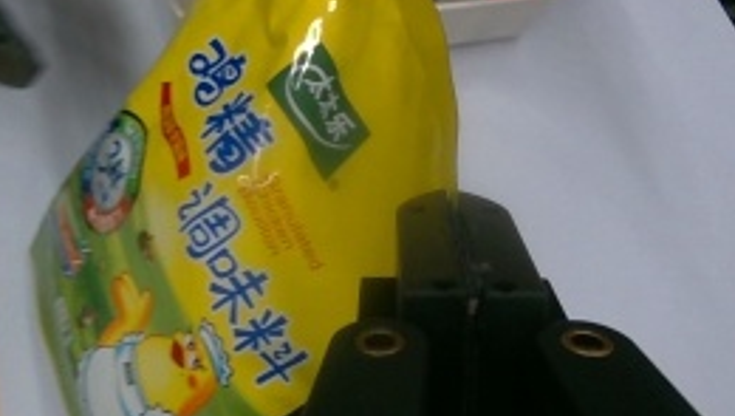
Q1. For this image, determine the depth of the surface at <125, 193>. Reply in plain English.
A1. The estimated depth of the surface at <125, 193> from the camera is 0.197 metres.

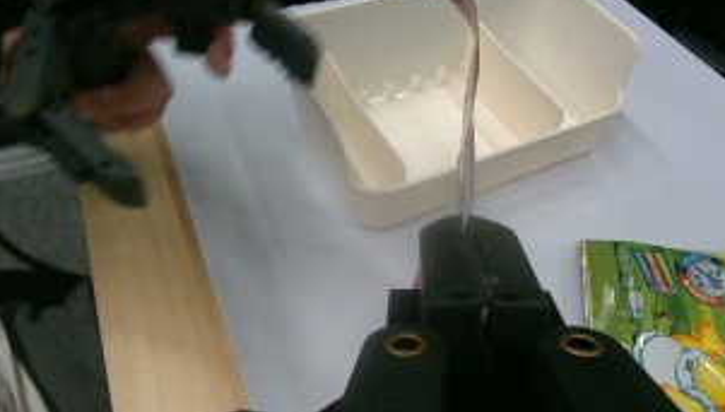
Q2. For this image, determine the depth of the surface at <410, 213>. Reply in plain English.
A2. The estimated depth of the surface at <410, 213> from the camera is 0.361 metres.

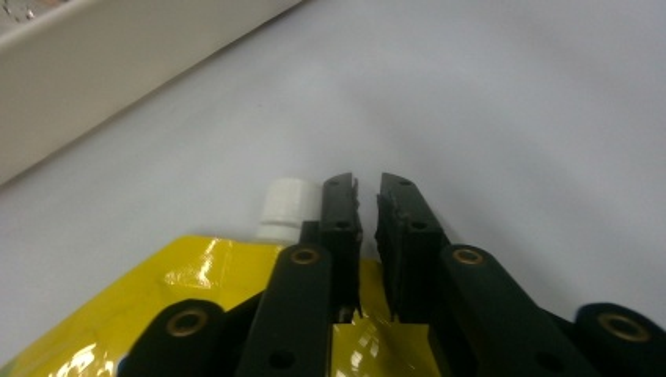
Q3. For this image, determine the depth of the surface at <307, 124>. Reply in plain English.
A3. The estimated depth of the surface at <307, 124> from the camera is 0.137 metres.

